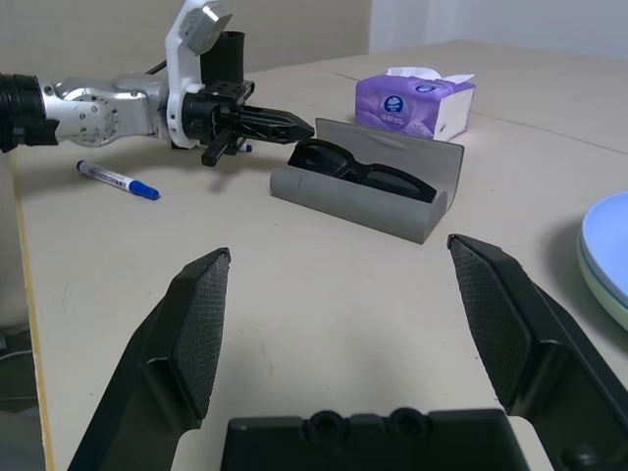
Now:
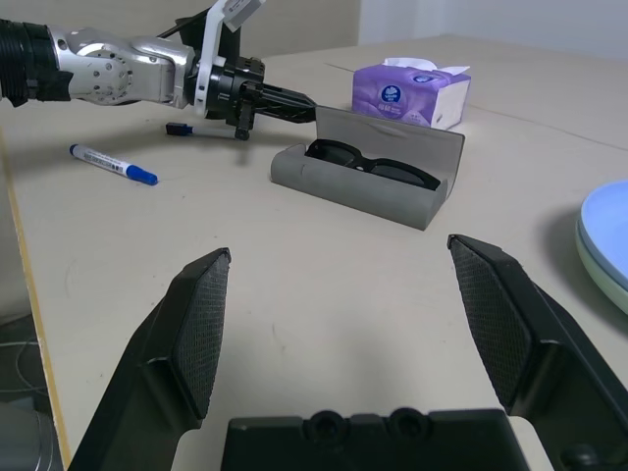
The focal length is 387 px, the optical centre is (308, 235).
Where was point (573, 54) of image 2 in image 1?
[586, 57]
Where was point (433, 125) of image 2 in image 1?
[436, 134]
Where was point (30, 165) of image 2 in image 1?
[39, 181]
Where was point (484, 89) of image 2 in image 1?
[491, 96]
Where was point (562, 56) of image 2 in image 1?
[574, 59]
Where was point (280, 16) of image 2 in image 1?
[288, 26]
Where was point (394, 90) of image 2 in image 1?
[397, 100]
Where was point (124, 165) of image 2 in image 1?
[127, 180]
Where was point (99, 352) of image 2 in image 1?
[92, 370]
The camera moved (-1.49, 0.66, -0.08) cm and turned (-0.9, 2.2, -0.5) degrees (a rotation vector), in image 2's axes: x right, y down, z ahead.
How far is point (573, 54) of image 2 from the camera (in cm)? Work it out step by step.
Same point in image 1: (586, 57)
Lens distortion: small
With the camera's turn undone = (586, 57) rotated by (0.9, -2.2, 0.5) degrees = (567, 57)
Parallax in x = 567 − 573 = -6 px, too small to triangulate
Depth ≈ 90.7 cm
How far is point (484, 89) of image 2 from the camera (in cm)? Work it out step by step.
Same point in image 1: (491, 96)
Lens distortion: small
With the camera's turn undone = (491, 96) rotated by (0.9, -2.2, 0.5) degrees = (475, 93)
Parallax in x = 475 − 484 = -9 px, too small to triangulate
Depth ≈ 65.4 cm
